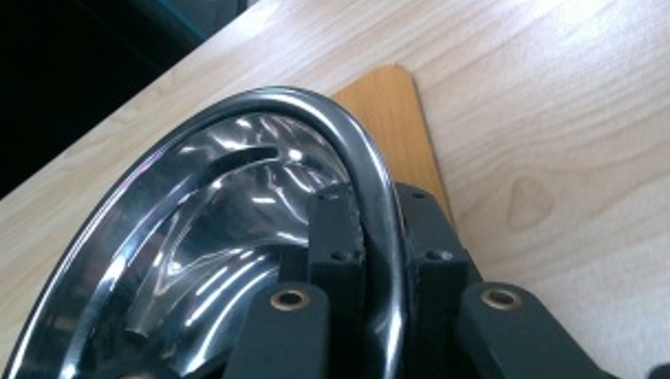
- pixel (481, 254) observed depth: 124mm
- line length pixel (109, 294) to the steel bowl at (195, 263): 33mm
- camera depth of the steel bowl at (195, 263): 174mm
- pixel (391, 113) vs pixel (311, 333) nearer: pixel (311, 333)
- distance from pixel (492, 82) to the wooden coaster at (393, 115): 33mm
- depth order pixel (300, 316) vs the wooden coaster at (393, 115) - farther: the wooden coaster at (393, 115)
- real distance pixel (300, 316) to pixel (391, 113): 105mm
